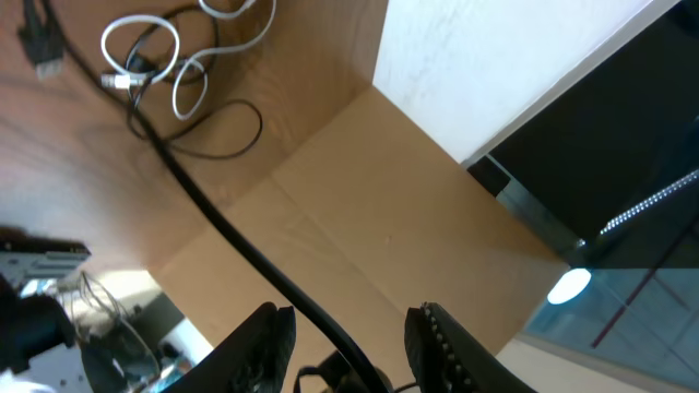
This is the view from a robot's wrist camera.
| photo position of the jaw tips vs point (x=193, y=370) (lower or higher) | Higher |
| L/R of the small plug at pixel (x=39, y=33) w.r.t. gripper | Left |
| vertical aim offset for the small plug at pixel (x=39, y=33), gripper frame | 6.5cm up |
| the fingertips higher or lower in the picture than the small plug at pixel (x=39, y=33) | Lower |
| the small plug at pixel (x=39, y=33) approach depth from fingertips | 26.1cm |
